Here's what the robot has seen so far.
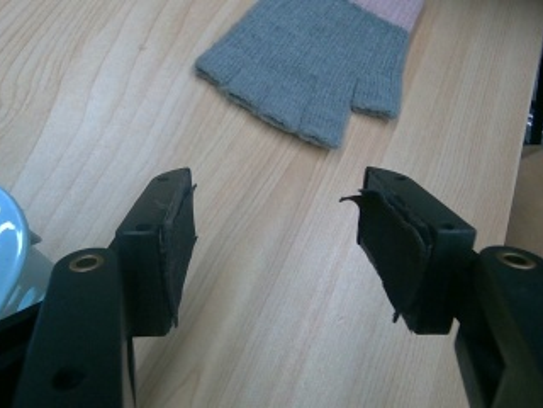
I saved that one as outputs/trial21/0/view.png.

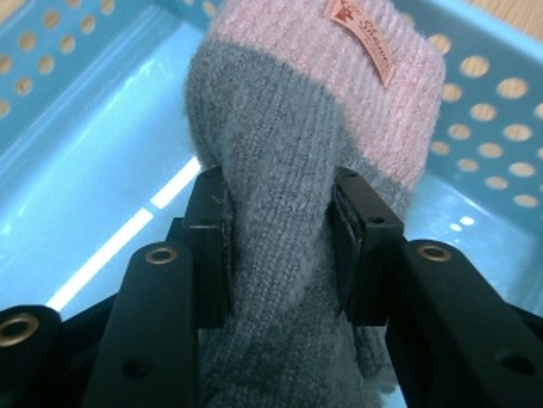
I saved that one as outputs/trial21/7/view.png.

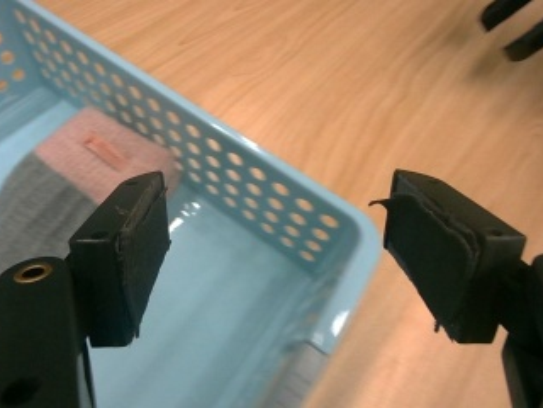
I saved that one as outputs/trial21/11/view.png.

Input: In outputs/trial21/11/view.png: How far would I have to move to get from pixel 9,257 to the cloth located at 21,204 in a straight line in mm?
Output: 34 millimetres
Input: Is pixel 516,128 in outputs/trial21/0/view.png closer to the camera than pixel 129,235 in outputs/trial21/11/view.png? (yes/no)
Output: no
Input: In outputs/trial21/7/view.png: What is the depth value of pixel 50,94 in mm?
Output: 182 millimetres
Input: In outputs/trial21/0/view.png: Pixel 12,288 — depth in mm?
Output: 79 millimetres
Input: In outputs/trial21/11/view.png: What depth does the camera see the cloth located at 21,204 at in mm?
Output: 229 millimetres
